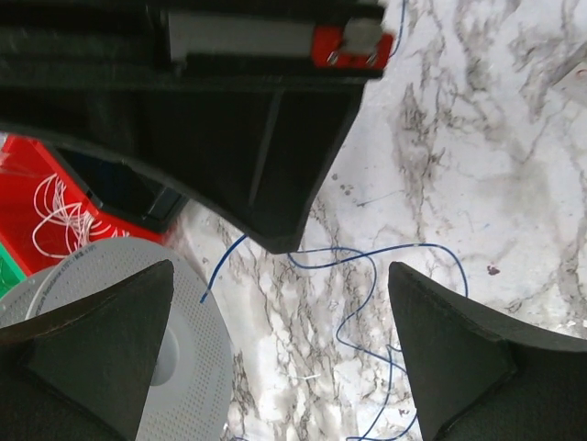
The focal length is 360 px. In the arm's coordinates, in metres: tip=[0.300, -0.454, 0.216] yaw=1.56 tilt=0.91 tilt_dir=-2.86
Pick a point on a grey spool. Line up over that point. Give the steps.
Grey spool: pixel (188, 399)
Going straight down, the gripper lands at: (363, 241)
Offset right in the image: about -0.134 m
Offset up in the image: about -0.131 m
Image right, in the arm's axes = (cos(yaw), sin(yaw)) = (cos(1.56), sin(1.56)) = (0.011, 1.000)
Image up, in the arm's axes = (-sin(yaw), cos(yaw)) = (-1.000, 0.011)
Move = offset right * image right + offset up * image up = -0.134 * (0.011, 1.000) + (-0.131) * (-1.000, 0.011) = (0.130, -0.135) m
New position = tip + move = (0.300, -0.454) + (0.130, -0.135) = (0.430, -0.589) m
Length of the move = sqrt(0.130^2 + (-0.135)^2) = 0.187 m
Lined up already (within 0.02 m)? 0.187 >= 0.02, so no
